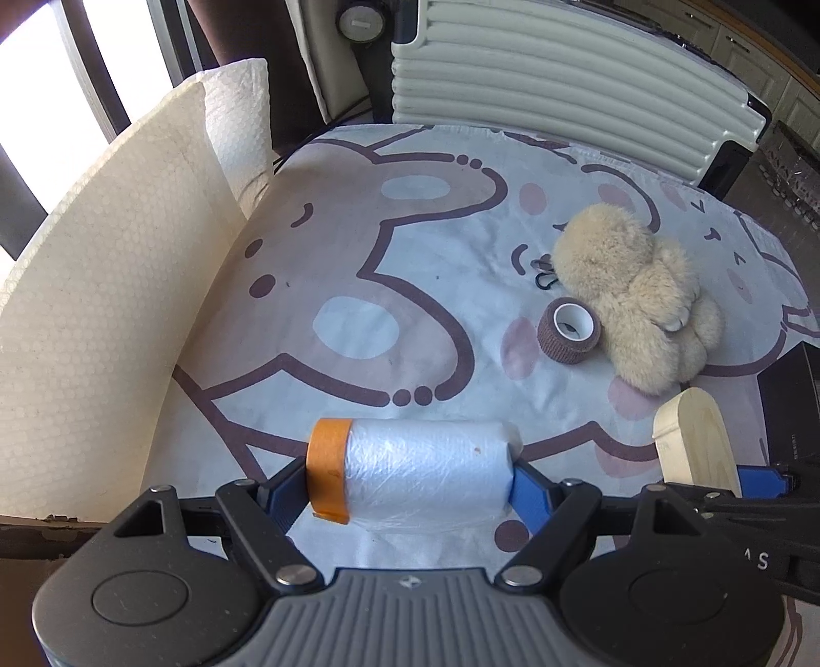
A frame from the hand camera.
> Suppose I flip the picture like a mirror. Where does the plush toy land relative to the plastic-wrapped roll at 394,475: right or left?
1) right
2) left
2) left
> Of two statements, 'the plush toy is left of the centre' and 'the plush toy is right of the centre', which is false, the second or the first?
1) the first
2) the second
1) the first
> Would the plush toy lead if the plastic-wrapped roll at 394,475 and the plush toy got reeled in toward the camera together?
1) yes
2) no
2) no
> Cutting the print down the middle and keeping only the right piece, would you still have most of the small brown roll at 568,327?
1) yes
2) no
1) yes
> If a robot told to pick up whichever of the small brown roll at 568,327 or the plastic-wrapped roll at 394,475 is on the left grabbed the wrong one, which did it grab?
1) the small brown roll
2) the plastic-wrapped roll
1) the small brown roll
